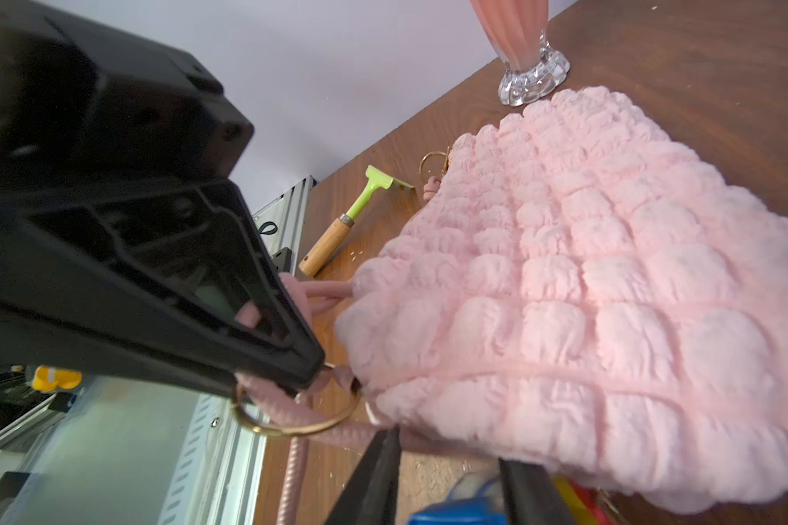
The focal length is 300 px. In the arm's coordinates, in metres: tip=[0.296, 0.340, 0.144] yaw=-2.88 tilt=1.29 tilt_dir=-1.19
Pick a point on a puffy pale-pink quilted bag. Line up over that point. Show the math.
Puffy pale-pink quilted bag: at (575, 277)
Spot straight below the gripper: (439, 436)
Error right in the picture ~ 0.054 m
Error up in the picture ~ 0.038 m
Picture right, in the arm's axes = (cos(yaw), sin(yaw)) = (cos(-2.88), sin(-2.88)) = (-0.966, -0.259)
Picture up, in the arm's axes = (-sin(yaw), cos(yaw)) = (0.259, -0.966)
Move = error right * picture right + error up * picture up = 0.054 * (-0.966, -0.259) + 0.038 * (0.259, -0.966) = (-0.042, -0.051) m
Goal = tip + move = (0.296, 0.340) + (-0.042, -0.051) = (0.254, 0.289) m
Distance to move = sqrt((-0.042)**2 + (-0.051)**2) = 0.066 m
Lined up before moving (within 0.02 m)? 0.066 >= 0.02, so no
